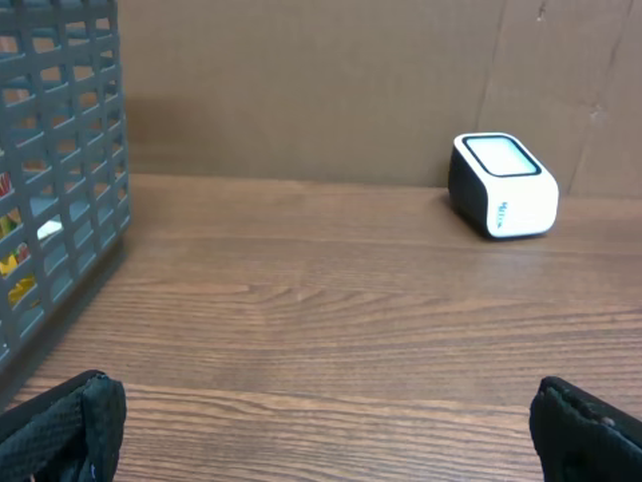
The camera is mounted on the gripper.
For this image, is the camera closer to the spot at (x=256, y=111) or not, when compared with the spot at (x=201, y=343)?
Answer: No.
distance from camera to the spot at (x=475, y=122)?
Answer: Around 22.7 inches.
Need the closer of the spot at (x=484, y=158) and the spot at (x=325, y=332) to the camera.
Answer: The spot at (x=325, y=332), it seems.
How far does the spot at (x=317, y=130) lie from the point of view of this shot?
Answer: 23.6 inches.
